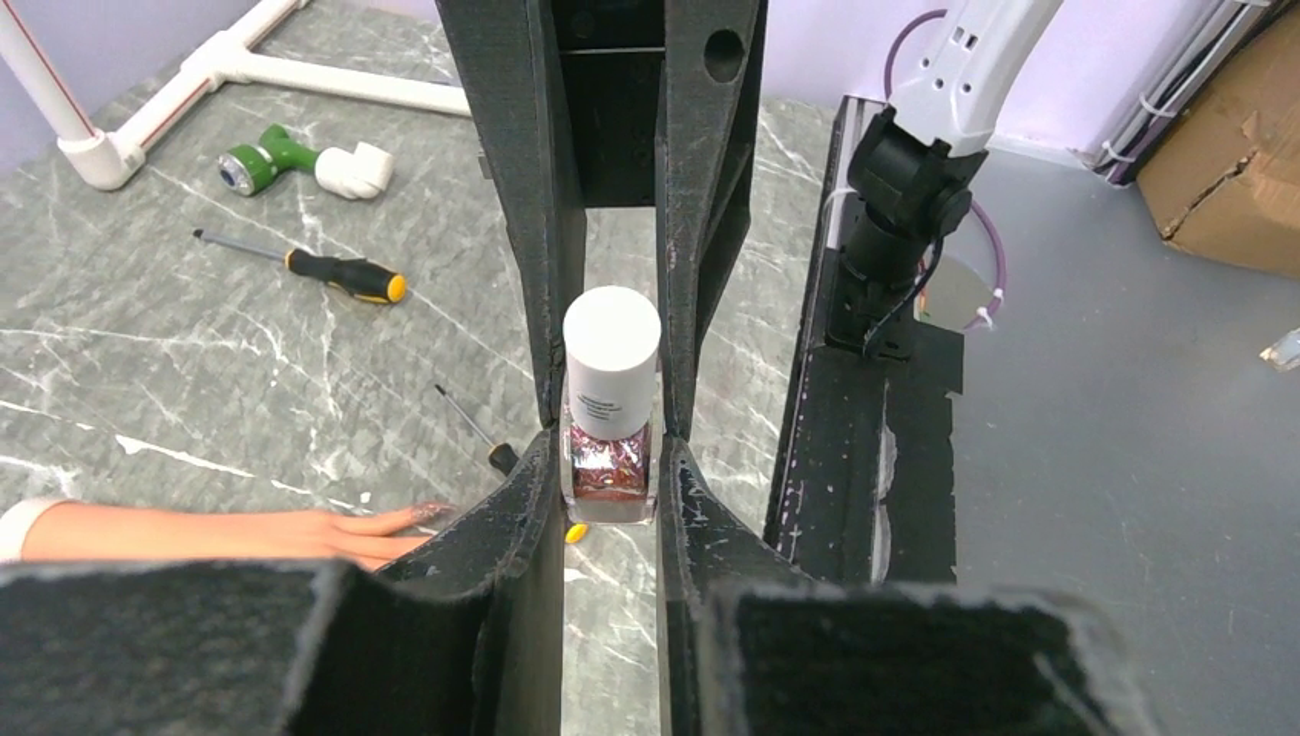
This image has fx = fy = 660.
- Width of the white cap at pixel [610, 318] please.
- approx. 1.4 centimetres
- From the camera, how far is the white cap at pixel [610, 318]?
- approx. 10.5 centimetres
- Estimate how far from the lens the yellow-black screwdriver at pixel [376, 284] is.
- approx. 50.3 centimetres
